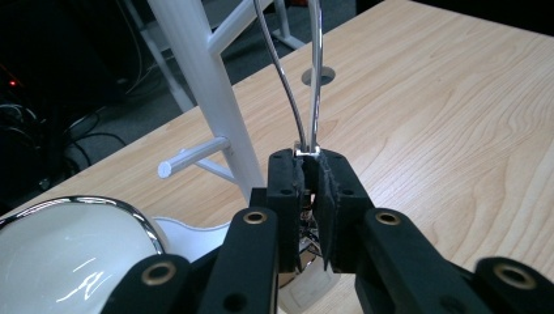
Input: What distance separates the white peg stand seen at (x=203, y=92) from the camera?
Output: 14.0 cm
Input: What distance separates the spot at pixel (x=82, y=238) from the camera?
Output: 22.3 cm
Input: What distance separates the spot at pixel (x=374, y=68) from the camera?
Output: 39.3 cm
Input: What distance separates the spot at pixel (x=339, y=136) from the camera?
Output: 32.8 cm
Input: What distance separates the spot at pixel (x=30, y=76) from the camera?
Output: 141.4 cm
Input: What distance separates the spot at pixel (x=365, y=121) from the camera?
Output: 33.5 cm
